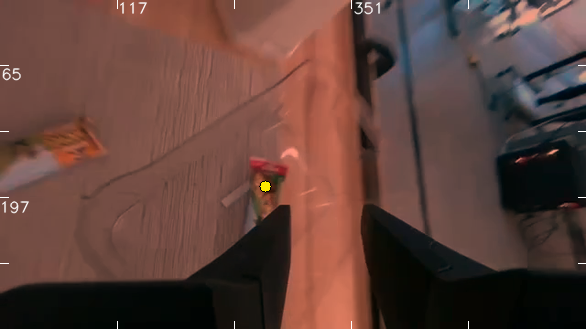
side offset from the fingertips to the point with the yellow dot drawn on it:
0.045 meters left
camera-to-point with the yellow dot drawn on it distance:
0.321 meters
